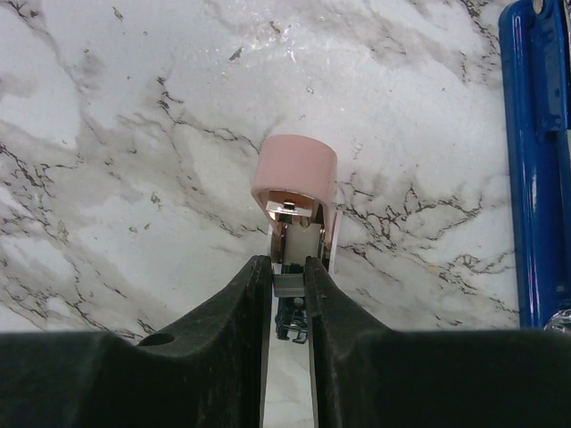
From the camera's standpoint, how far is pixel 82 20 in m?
0.173

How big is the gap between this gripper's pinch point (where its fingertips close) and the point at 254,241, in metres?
0.034

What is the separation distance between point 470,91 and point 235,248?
0.120 meters

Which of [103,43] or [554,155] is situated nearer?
[554,155]

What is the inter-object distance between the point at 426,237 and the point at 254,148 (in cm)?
8.4

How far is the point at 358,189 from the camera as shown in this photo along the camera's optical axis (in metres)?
0.165

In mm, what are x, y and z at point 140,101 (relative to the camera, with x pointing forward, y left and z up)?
(176, 65, 50)

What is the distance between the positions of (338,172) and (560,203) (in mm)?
85

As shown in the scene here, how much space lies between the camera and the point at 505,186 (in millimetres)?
153

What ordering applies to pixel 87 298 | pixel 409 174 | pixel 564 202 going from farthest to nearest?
pixel 87 298
pixel 409 174
pixel 564 202

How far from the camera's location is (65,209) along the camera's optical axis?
195 mm

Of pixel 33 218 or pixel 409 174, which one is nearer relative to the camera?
pixel 409 174

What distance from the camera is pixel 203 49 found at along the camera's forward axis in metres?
0.165

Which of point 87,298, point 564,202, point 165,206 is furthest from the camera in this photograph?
point 87,298

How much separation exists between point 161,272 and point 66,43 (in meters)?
0.113

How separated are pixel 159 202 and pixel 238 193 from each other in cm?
3.9

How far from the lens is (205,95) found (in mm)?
169

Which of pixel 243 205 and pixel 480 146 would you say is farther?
pixel 243 205

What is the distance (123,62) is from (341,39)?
9.6 centimetres

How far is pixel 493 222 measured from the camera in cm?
15.7

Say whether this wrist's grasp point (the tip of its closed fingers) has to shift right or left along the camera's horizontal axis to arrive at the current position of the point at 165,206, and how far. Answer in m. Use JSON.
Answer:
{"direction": "left", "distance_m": 0.057}

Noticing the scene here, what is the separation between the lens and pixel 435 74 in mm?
150

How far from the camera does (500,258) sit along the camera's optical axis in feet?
0.523

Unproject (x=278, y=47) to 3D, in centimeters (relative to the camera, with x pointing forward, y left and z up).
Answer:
(15.9, 0.3, 6.8)

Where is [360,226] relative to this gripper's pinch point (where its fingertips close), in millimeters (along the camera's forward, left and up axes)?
(19, -32, 14)

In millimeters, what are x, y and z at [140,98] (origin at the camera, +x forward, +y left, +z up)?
(175, 65, 52)

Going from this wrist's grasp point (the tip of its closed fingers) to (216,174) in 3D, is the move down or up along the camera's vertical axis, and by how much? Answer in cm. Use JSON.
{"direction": "up", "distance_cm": 3.8}
